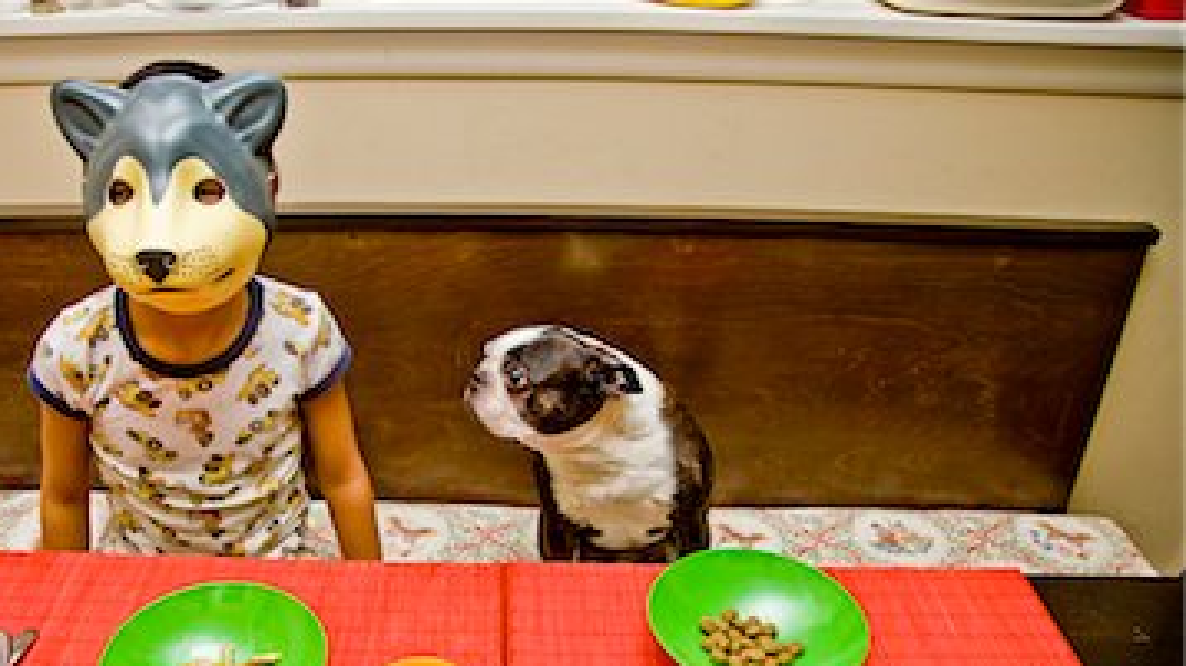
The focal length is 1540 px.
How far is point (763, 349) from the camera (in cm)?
183.2
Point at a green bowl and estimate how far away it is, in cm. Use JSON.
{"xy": [207, 637], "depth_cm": 115.8}
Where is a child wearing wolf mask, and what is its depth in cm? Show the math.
Position in the image: (193, 336)
Opposite edges: (160, 64), (220, 548)
Span in the image = √((220 - 160)² + (548 - 64)²) = 488 px
Physical span ≈ 42.6 cm
Depth = focal length · physical span / span in the image = 1540 · 42.6 / 488 = 134.4 cm
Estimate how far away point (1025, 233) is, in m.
1.739
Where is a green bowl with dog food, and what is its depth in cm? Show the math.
Position in the image: (760, 624)
Opposite edges: (650, 594), (869, 651)
Span in the image = √((869 - 650)² + (651 - 594)²) = 226 px
Physical span ≈ 16.9 cm
Depth = focal length · physical span / span in the image = 1540 · 16.9 / 226 = 115.2 cm
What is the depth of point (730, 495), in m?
1.953
